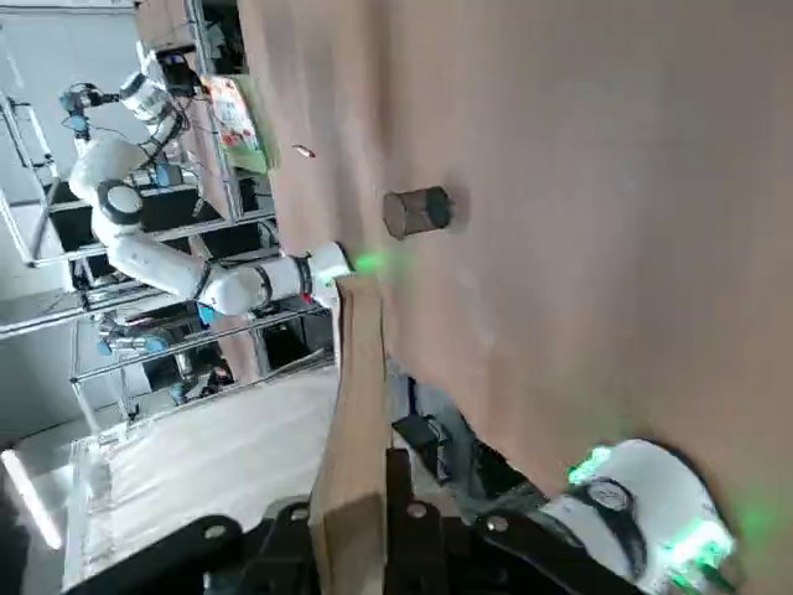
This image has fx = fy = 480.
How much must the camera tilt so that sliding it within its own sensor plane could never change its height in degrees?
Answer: 65°
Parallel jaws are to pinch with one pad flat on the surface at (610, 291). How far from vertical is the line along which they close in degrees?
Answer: 0°
